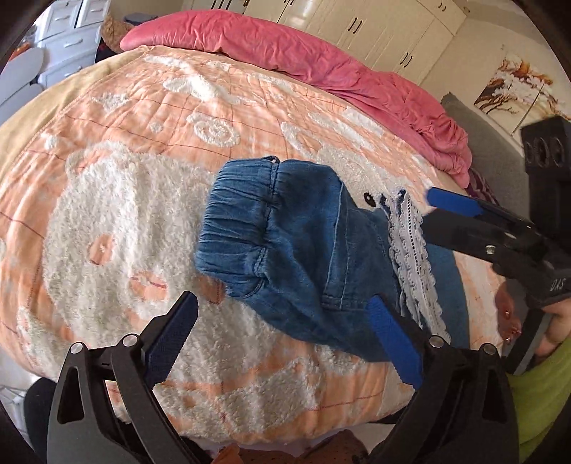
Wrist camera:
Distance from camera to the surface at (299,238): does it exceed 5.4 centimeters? yes
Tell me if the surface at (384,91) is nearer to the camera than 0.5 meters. no
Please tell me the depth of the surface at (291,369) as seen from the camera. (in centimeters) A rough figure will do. Close to 13 centimeters.
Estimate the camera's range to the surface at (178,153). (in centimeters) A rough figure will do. Around 20 centimeters.
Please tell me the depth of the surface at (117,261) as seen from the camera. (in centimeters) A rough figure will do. 12 centimeters, roughly.
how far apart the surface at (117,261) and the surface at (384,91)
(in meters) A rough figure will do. Estimated: 1.02 meters.
